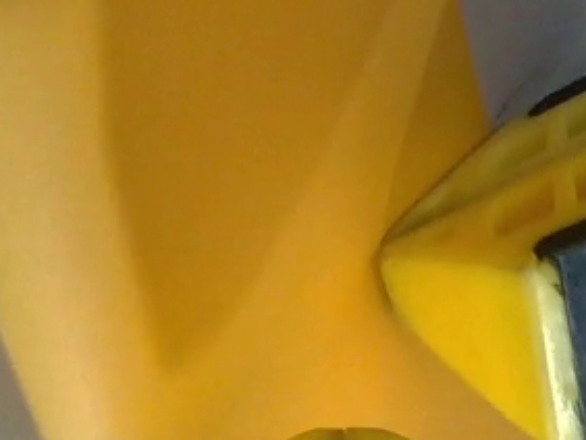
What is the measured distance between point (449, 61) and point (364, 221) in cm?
3.2

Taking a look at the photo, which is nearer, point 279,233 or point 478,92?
point 279,233

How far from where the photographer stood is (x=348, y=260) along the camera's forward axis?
13.4cm

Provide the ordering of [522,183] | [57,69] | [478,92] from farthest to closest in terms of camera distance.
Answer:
1. [478,92]
2. [522,183]
3. [57,69]

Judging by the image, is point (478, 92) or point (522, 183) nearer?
point (522, 183)

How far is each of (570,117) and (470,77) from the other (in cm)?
2.1

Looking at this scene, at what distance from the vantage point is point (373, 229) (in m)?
0.136

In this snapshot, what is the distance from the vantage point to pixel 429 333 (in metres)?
0.133

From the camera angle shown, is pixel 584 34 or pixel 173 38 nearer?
pixel 173 38

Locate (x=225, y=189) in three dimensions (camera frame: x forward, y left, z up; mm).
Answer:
(116, 9, 4)

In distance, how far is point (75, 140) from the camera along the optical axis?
0.334 ft

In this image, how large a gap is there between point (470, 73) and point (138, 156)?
0.066 m

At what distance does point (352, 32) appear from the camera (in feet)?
0.412

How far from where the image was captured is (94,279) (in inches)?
4.22

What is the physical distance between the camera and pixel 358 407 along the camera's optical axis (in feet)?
0.467

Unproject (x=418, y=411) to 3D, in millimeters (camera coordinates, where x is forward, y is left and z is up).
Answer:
(153, -23, -35)

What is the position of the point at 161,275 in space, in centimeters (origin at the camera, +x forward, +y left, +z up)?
(11.3, 1.8, -0.7)

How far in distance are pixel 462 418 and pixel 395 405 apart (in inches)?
0.80

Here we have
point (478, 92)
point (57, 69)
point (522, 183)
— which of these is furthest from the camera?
point (478, 92)

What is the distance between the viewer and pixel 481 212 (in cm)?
12.2

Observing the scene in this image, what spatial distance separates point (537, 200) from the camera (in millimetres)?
117

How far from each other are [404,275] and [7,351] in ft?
0.196

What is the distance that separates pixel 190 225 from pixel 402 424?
62 millimetres
